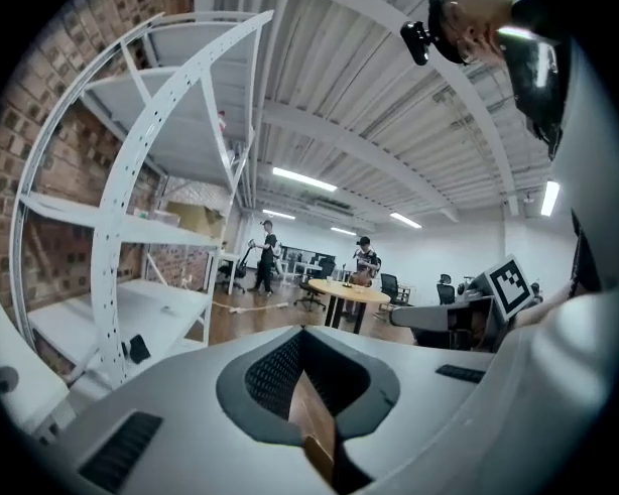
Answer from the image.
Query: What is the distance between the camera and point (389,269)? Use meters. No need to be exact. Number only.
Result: 5.1
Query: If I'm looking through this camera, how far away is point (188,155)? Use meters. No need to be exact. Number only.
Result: 0.6
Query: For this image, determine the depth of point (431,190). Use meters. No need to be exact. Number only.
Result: 2.7
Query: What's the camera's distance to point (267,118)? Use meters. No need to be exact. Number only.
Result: 1.6
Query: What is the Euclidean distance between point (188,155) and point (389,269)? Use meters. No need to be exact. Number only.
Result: 5.8
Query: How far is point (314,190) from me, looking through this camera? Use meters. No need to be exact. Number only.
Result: 3.9
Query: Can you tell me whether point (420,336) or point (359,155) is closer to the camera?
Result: point (420,336)
